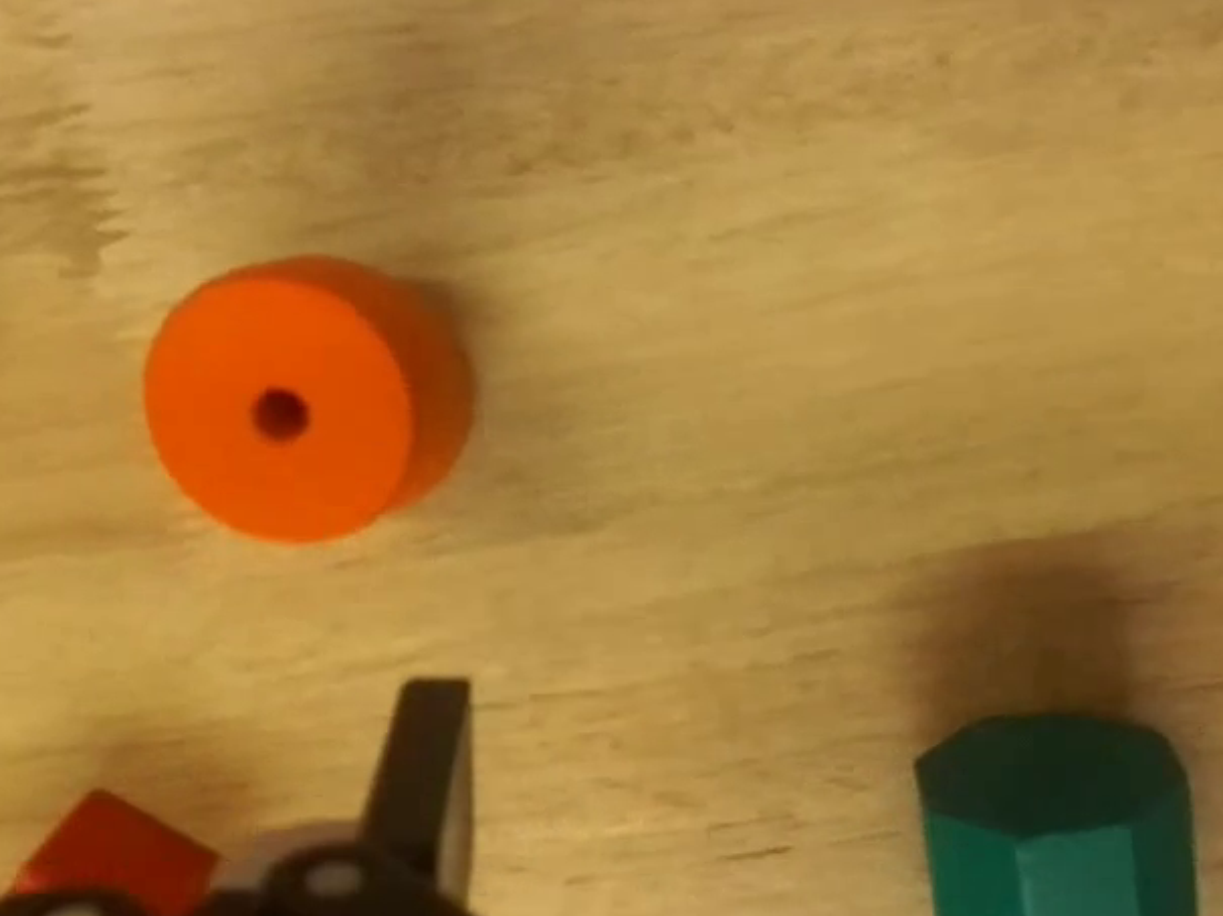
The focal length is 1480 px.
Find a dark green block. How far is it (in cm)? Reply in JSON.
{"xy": [1066, 896], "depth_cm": 20.7}
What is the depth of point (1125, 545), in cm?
22.8
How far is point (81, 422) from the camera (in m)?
0.238
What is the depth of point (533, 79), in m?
0.213
